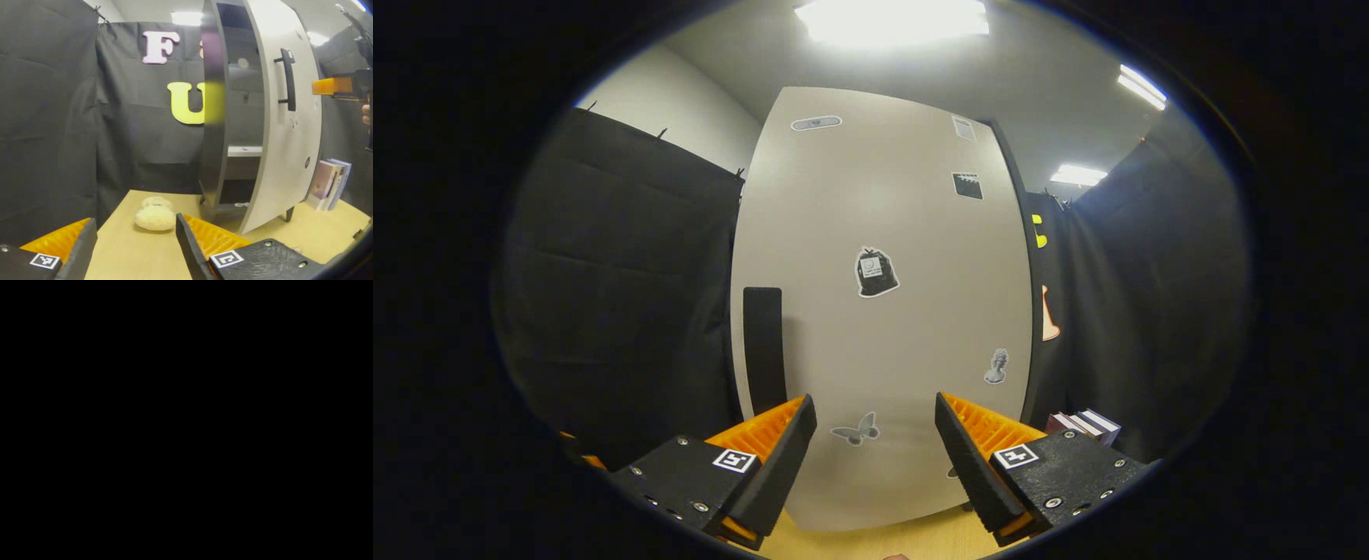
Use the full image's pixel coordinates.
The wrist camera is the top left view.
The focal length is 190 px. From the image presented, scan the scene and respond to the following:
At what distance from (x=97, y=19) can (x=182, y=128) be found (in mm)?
1296

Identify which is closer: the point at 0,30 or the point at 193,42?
the point at 0,30

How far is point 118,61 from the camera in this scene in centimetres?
120.7

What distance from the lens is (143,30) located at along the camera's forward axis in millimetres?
1269

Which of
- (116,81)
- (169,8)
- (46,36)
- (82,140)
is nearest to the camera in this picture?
(46,36)

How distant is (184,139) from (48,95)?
3.020 feet

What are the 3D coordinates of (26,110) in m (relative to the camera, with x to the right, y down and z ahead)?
(-0.695, -0.136, 0.563)

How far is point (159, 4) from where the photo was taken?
2.348 m

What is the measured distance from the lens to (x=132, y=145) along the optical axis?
1.220m

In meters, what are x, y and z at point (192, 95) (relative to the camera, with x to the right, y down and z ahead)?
(0.053, -0.371, 1.314)

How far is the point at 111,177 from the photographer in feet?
3.959

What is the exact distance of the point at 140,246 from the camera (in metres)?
0.515

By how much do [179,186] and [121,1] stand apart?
3346mm

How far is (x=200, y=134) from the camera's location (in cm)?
129.1

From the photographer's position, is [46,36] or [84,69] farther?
[84,69]

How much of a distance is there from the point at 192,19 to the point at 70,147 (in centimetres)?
323.8

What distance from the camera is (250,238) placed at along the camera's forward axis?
57.9 centimetres
